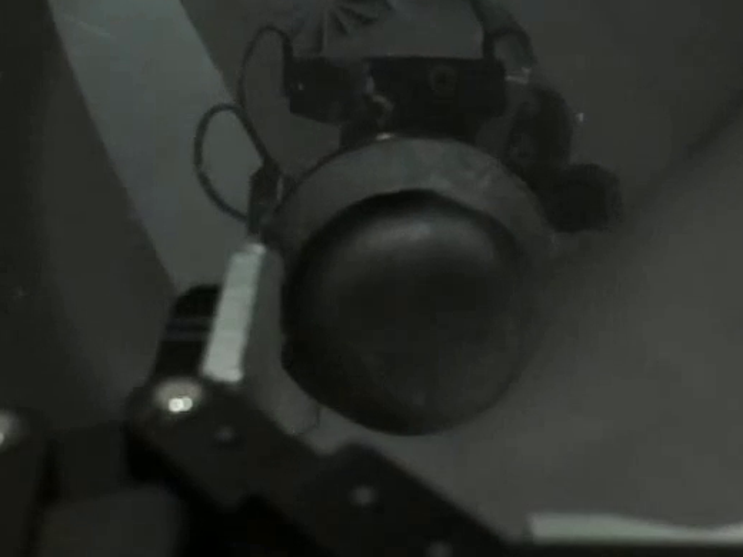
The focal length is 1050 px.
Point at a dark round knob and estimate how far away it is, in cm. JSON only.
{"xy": [409, 343], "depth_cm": 19.7}
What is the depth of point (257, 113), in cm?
23.2
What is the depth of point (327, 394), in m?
0.200
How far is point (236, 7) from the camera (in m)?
0.229
